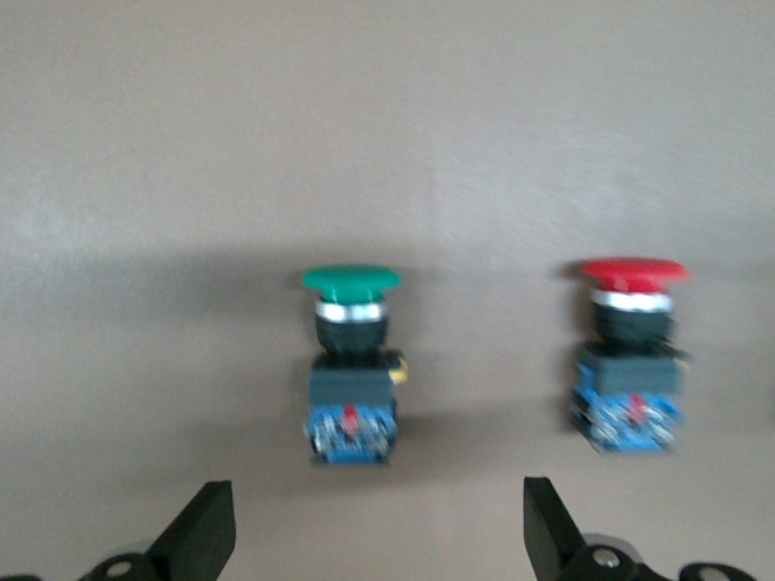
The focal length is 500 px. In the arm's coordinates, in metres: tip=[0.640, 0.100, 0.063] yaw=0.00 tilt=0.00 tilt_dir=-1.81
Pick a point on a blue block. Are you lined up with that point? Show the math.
Blue block: pixel (634, 422)
Spot straight below the gripper: (383, 446)
Gap right in the image ≈ 0.100 m
Gap up in the image ≈ 0.009 m
Image right, in the arm's axes = (cos(yaw), sin(yaw)) = (cos(0.00), sin(0.00)) = (1.000, 0.000)
Image up, in the arm's axes = (-sin(yaw), cos(yaw)) = (0.000, 1.000)
Move = gap right * image right + gap up * image up = 0.100 * (1.000, 0.000) + 0.009 * (0.000, 1.000) = (0.100, 0.009) m
Goal = tip + move = (0.640, 0.100) + (0.100, 0.009) = (0.740, 0.109) m
Length of the move = sqrt(0.100^2 + 0.009^2) = 0.100 m
Lined up (within 0.02 m)? 0.100 >= 0.02, so no
